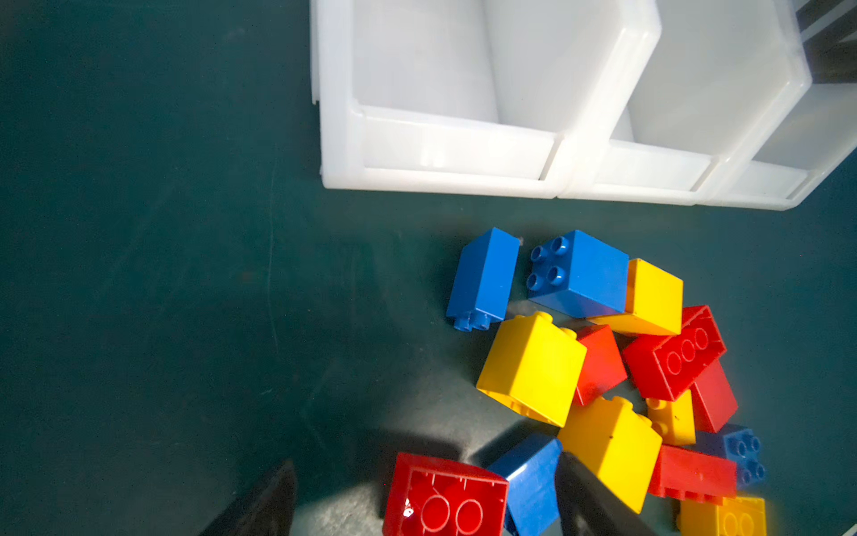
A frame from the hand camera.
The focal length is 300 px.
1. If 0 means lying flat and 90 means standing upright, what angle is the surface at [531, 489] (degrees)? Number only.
1
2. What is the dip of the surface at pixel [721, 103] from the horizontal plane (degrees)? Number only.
88
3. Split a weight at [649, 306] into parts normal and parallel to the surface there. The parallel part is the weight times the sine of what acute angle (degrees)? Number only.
1
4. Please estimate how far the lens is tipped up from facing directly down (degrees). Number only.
23
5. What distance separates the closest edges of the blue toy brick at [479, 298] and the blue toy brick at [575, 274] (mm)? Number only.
26
